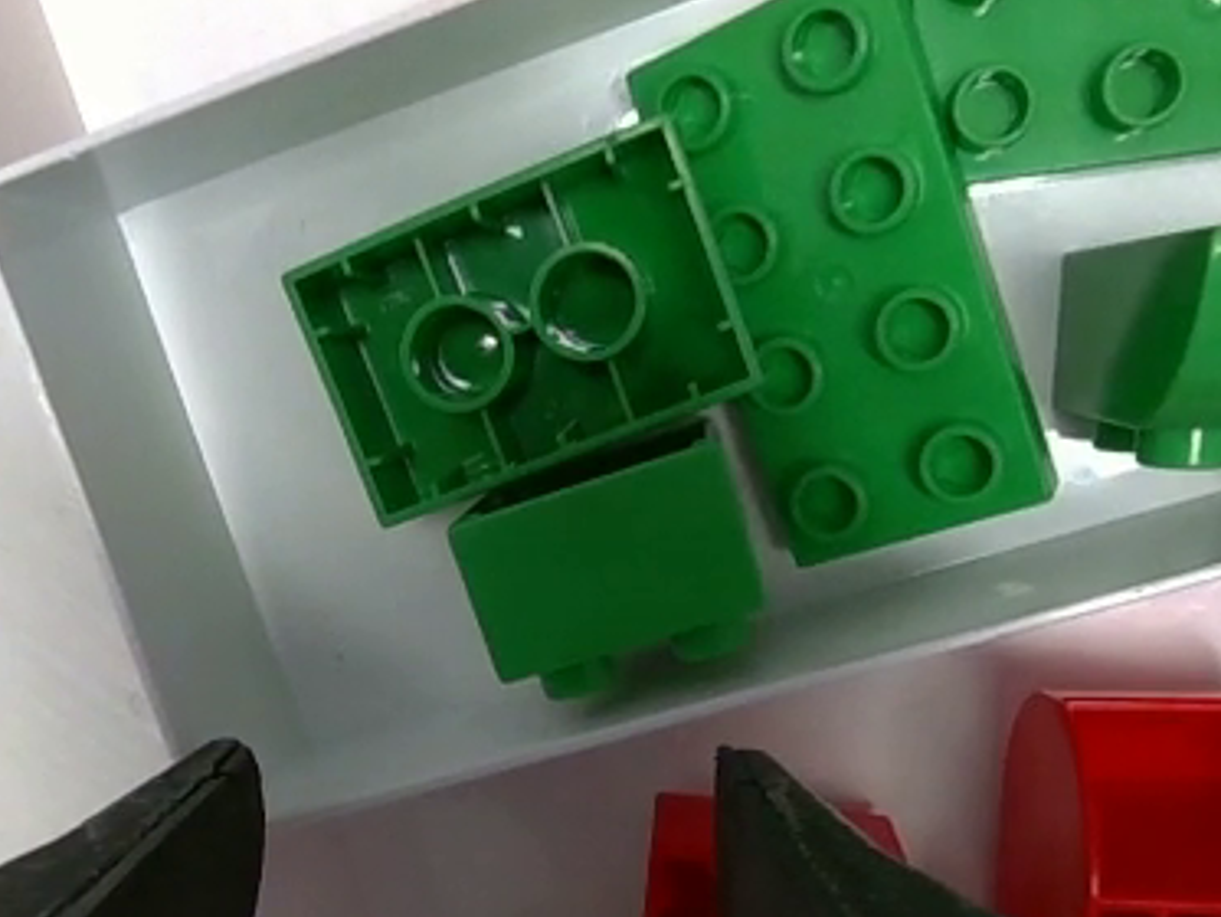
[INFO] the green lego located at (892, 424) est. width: 1.0 inches.
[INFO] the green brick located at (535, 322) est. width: 1.2 inches.
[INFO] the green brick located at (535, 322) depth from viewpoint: 5.7 inches.
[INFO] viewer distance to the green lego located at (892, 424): 5.9 inches.
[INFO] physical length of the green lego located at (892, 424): 2.4 inches.
